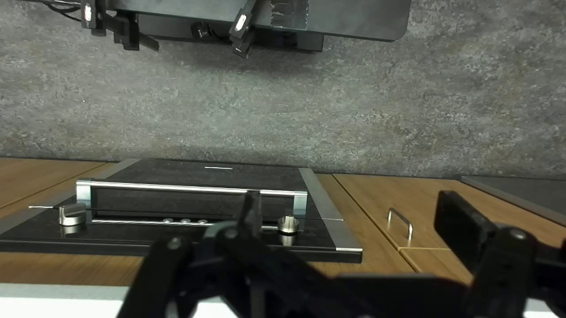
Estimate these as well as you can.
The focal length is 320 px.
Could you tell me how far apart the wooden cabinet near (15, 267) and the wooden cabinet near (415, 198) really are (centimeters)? 85.9
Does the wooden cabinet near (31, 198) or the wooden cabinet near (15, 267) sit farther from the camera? wooden cabinet near (31, 198)
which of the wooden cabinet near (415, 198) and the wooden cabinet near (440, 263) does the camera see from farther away wooden cabinet near (415, 198)
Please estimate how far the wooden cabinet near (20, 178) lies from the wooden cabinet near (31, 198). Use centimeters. 20.6
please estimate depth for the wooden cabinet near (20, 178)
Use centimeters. 84.9
